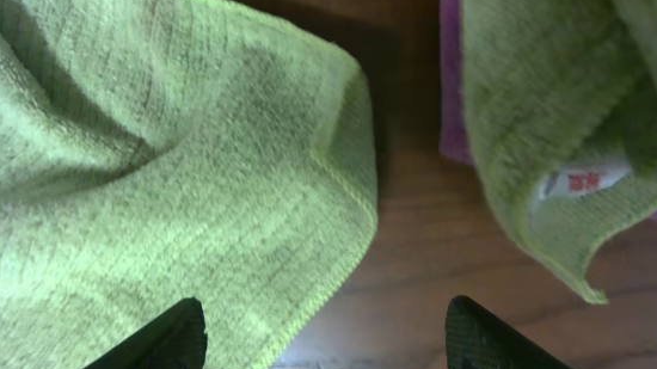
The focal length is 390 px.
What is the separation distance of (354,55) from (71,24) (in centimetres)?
12.3

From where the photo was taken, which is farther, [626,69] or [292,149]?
[292,149]

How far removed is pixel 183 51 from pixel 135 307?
0.373 ft

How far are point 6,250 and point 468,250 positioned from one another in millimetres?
185

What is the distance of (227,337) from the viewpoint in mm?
167

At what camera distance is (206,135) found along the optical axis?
15.7cm

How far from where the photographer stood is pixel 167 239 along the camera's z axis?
160 millimetres

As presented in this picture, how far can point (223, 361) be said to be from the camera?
0.168m

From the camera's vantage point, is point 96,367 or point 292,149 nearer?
point 96,367

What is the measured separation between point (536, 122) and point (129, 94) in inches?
6.10

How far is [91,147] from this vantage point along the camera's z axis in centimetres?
16.5

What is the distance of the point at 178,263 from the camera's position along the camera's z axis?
16.6cm

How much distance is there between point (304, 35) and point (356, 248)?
82mm

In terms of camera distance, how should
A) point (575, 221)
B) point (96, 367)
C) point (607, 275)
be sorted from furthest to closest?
point (607, 275) → point (575, 221) → point (96, 367)

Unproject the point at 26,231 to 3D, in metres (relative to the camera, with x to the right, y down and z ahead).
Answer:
(-0.119, 0.018, 0.148)

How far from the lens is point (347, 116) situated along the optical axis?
0.459 feet

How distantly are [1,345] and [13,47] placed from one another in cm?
13.9

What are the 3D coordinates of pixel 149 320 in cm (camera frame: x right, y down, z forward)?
(-7.9, 6.1, 16.9)

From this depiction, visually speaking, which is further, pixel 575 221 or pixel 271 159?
pixel 271 159

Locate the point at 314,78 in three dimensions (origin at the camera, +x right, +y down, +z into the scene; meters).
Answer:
(-0.005, -0.041, 0.150)

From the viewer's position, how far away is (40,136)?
168 millimetres

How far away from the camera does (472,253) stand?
0.504 feet

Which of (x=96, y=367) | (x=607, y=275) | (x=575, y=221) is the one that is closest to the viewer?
(x=96, y=367)
